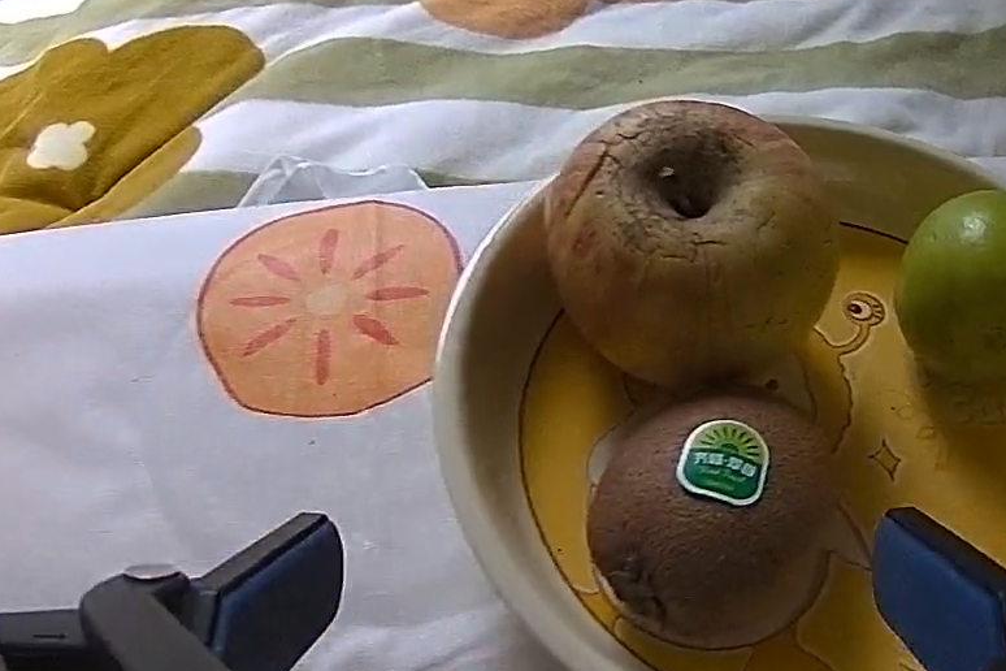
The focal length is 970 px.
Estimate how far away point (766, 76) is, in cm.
68.6
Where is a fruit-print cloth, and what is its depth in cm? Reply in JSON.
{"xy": [102, 343], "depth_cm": 26.5}
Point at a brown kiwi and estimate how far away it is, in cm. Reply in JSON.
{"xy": [706, 516], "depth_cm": 19.5}
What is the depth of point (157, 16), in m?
0.683
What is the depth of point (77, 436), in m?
0.243
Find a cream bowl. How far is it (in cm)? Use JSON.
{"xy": [481, 446], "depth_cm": 22.2}
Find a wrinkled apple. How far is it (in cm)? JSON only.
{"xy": [689, 238], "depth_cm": 22.0}
